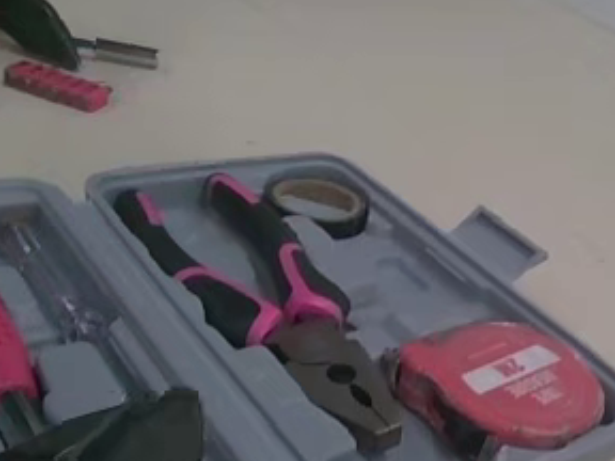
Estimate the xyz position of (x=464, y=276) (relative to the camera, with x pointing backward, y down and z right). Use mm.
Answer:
(-321, 17, 60)

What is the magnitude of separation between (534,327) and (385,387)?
73 millimetres

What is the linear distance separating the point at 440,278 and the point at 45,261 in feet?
0.458

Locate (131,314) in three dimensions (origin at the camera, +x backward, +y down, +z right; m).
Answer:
(-0.264, 0.026, -0.052)

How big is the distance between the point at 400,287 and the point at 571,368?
0.250ft

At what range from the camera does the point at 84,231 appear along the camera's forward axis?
11.84 inches

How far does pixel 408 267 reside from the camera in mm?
330

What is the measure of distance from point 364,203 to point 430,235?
0.034 metres

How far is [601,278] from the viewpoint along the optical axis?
375 millimetres

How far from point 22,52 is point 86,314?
0.864 ft

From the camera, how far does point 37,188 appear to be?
0.318 meters

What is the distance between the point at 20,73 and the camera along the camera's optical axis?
44.3cm

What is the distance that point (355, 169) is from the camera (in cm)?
38.1

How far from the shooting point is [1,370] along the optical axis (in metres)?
0.234

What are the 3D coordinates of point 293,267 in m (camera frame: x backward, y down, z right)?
(-0.298, 0.013, -0.004)

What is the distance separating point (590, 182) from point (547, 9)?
0.433m

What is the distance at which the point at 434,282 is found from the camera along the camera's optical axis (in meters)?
0.323

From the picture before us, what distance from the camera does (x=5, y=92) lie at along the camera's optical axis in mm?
442
